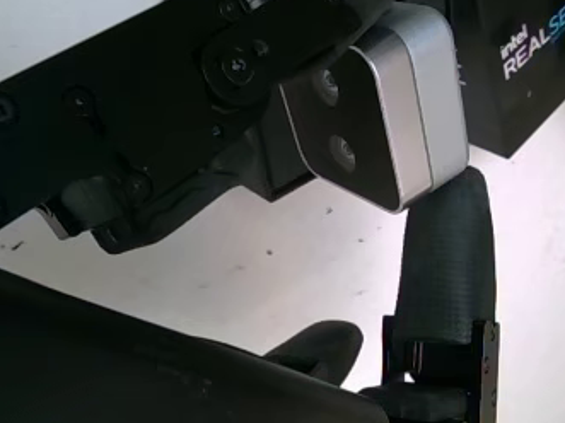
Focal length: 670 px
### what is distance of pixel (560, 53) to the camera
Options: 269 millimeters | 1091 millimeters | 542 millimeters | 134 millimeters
269 millimeters

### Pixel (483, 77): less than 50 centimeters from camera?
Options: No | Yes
Yes

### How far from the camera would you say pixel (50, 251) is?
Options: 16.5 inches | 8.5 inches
8.5 inches

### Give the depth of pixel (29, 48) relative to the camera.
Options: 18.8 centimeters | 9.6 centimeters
18.8 centimeters

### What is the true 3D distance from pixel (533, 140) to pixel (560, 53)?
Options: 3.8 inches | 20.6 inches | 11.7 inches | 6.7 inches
3.8 inches

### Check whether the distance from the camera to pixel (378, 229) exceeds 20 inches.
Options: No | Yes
No

